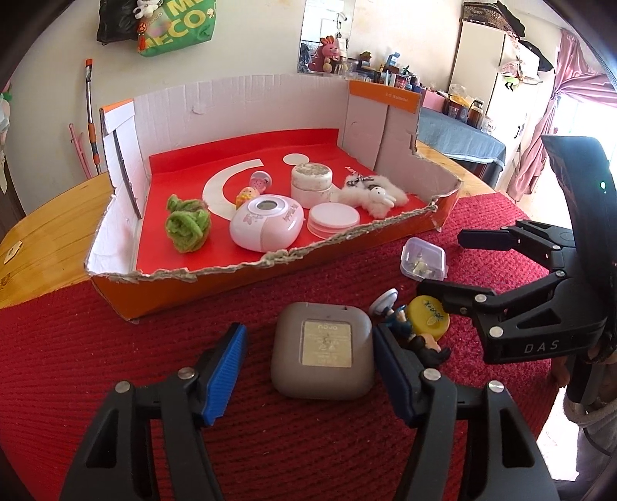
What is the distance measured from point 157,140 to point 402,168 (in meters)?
0.280

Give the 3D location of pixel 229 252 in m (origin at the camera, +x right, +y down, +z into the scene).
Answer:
(-0.053, -0.010, 0.153)

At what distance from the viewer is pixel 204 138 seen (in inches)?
9.10

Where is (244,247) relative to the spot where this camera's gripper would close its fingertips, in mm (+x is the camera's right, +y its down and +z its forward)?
(-41, -47, 15)

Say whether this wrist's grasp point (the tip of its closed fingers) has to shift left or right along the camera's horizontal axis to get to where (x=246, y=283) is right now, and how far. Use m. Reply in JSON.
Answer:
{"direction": "left", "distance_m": 0.037}

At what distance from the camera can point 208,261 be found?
14.5cm

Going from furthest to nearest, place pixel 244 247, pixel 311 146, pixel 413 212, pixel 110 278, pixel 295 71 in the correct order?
1. pixel 295 71
2. pixel 311 146
3. pixel 244 247
4. pixel 413 212
5. pixel 110 278

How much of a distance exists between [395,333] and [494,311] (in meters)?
0.055

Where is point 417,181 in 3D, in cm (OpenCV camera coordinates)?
(11.3, -8.9, 21.5)

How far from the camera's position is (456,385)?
0.066 metres

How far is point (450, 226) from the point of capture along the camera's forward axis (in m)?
0.212

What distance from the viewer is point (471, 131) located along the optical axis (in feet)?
2.710

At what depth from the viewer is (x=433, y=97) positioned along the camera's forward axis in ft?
3.317

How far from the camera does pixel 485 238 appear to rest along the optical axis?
16.5cm

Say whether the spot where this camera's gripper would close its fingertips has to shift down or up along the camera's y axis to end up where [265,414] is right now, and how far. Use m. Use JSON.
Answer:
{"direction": "down", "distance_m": 0.034}

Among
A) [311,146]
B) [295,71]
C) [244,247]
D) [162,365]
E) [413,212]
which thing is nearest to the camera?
[162,365]

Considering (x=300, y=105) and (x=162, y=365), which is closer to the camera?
(x=162, y=365)

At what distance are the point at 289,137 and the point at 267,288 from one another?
0.229 metres

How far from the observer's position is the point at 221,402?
7.2 cm

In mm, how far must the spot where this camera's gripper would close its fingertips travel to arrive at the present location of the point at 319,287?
29

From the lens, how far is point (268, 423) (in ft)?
0.299

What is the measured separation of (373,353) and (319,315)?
3.2cm

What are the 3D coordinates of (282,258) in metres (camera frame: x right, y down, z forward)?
(-0.012, -0.004, 0.104)

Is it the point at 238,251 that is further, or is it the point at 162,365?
the point at 238,251

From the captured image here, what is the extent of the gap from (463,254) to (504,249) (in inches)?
1.63

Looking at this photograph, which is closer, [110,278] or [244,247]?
[110,278]

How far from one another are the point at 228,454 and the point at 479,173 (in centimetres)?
183.5
